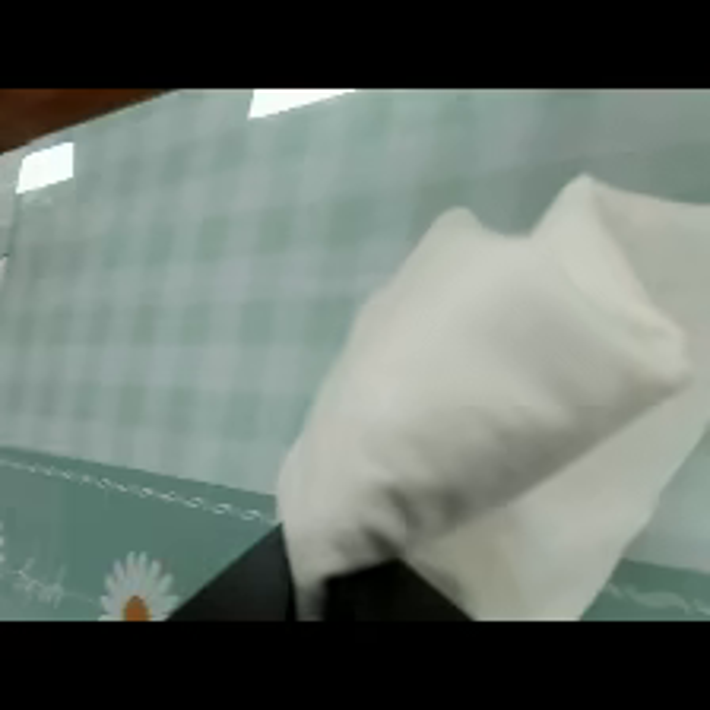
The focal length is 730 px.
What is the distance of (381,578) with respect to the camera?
0.151 metres

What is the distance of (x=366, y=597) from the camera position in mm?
146

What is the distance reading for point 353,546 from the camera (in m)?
0.152

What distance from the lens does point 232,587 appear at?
144 millimetres

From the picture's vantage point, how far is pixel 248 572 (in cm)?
15.4

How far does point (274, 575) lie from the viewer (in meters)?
0.155
